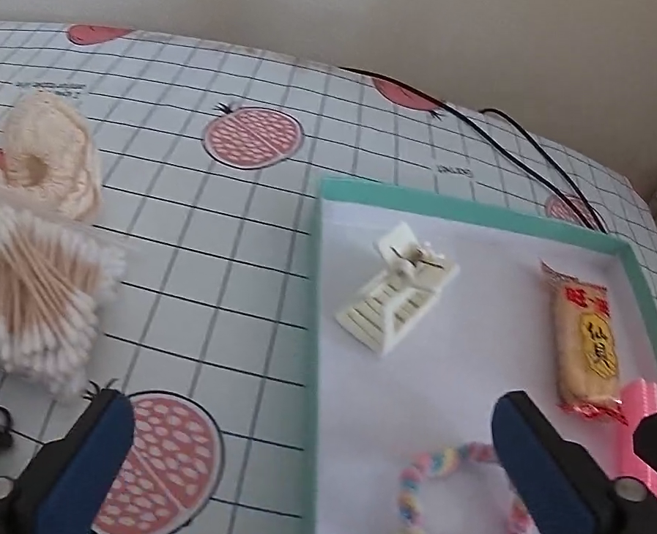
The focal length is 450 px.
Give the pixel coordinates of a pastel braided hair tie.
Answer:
(459, 500)

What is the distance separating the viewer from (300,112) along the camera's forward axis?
31.5cm

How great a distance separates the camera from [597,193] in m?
0.352

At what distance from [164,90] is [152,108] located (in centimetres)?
2.4

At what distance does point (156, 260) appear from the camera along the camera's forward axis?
0.708 feet

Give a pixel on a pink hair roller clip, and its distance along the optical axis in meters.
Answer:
(638, 403), 0.202 meters

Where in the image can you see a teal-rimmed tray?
(321,326)

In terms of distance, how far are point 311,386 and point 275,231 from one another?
0.322ft

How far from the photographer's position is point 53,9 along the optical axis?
0.385 m

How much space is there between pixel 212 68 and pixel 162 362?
0.808 feet

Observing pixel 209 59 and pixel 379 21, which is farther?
pixel 379 21

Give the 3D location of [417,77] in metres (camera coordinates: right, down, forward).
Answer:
(0.093, -0.195, 0.429)

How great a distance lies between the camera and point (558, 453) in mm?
79

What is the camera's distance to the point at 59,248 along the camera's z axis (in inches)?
6.73

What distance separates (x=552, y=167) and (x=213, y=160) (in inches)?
11.26

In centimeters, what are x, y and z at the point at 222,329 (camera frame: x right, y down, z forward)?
(-4.9, 2.9, 20.3)

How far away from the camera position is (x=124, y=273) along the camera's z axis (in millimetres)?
206

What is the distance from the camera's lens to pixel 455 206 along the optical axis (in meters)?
0.251

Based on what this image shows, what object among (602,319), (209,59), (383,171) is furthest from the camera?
(209,59)

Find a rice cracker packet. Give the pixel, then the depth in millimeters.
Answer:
(587, 339), 212 millimeters

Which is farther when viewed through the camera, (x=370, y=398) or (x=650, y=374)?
(x=650, y=374)
